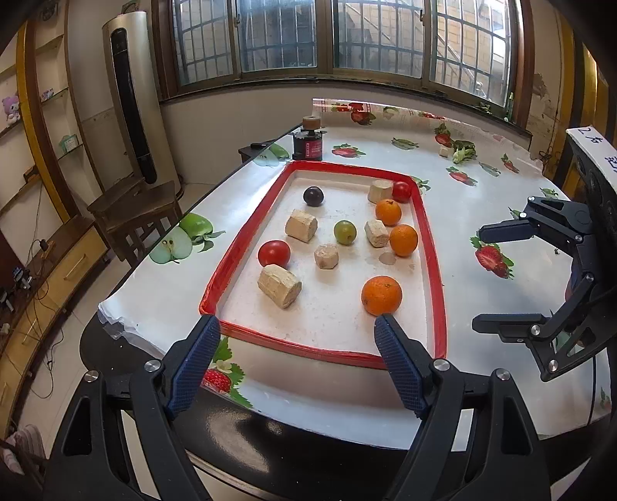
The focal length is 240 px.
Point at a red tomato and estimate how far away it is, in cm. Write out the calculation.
Location: (275, 251)
Edge pixels: (258, 252), (290, 254)
Apparent size = √((290 − 258)² + (254 − 252)²) = 32 px
Actual size ≈ 3.2 cm
Distance = focal length × actual size ÷ apparent size = 240 × 3.2 ÷ 32 = 24.0 cm
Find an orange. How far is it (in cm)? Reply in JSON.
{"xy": [382, 293], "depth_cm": 18.7}
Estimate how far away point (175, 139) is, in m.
1.736
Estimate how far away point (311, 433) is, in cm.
13.2
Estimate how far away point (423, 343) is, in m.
0.179
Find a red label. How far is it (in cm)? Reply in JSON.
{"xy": [311, 147], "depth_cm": 42.2}
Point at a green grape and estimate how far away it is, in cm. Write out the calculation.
Location: (346, 232)
Edge pixels: (345, 220), (345, 244)
Apparent size = 244 − 220 = 24 px
Actual size ≈ 2.8 cm
Distance = focal length × actual size ÷ apparent size = 240 × 2.8 ÷ 24 = 28.0 cm
